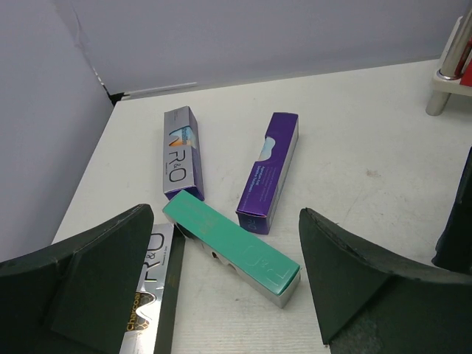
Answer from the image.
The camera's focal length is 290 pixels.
required lateral move for the plain purple carton at (261, 195): right
fingertip distance (the teal carton at (268, 269)): 7 inches
